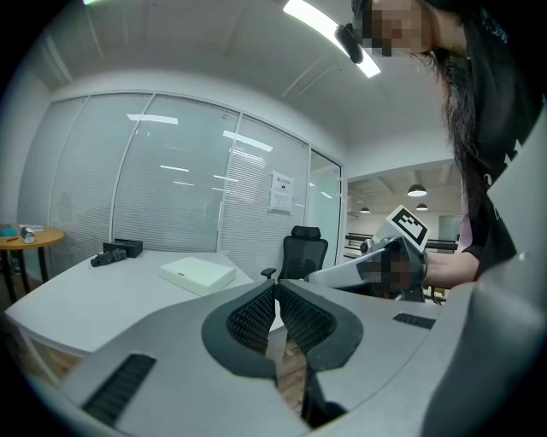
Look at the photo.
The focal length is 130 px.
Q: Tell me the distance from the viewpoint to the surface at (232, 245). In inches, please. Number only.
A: 48.4
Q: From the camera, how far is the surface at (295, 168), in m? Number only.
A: 1.587
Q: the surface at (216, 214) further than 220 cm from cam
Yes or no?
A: no
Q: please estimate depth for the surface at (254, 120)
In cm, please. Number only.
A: 129.7
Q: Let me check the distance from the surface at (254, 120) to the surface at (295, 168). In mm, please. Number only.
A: 773
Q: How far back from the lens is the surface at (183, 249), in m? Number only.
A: 1.005
